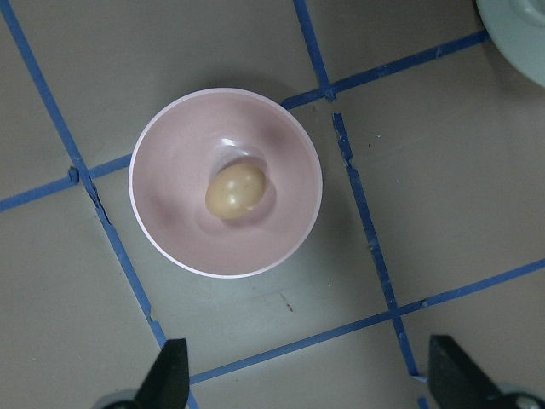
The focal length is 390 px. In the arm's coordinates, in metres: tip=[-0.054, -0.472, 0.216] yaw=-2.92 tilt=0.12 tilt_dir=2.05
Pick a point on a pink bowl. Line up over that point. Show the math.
Pink bowl: pixel (210, 129)
Where the gripper would land: (281, 221)
Gap right in the picture ≈ -0.059 m
Gap up in the picture ≈ 0.082 m
Picture right, in the arm's axes = (cos(yaw), sin(yaw)) = (cos(-2.92), sin(-2.92)) = (-0.976, -0.220)
Picture up, in the arm's axes = (-sin(yaw), cos(yaw)) = (0.220, -0.976)
Move = gap right * picture right + gap up * picture up = -0.059 * (-0.976, -0.220) + 0.082 * (0.220, -0.976) = (0.076, -0.067) m
Target = tip + move = (-0.054, -0.472) + (0.076, -0.067) = (0.022, -0.539) m
Distance to move = sqrt(0.076^2 + (-0.067)^2) = 0.101 m
Lined up before the move (within 0.02 m)? 0.101 >= 0.02, so no
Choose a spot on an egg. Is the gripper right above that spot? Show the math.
Egg: pixel (235, 191)
Where the gripper would land: (281, 221)
Gap right in the picture ≈ -0.039 m
Gap up in the picture ≈ 0.031 m
Picture right, in the arm's axes = (cos(yaw), sin(yaw)) = (cos(-2.92), sin(-2.92)) = (-0.976, -0.220)
Picture up, in the arm's axes = (-sin(yaw), cos(yaw)) = (0.220, -0.976)
Move = gap right * picture right + gap up * picture up = -0.039 * (-0.976, -0.220) + 0.031 * (0.220, -0.976) = (0.045, -0.022) m
Target = tip + move = (-0.054, -0.472) + (0.045, -0.022) = (-0.009, -0.494) m
Distance to move = sqrt(0.045^2 + (-0.022)^2) = 0.050 m
Lined up (within 0.02 m)? 0.050 >= 0.02, so no
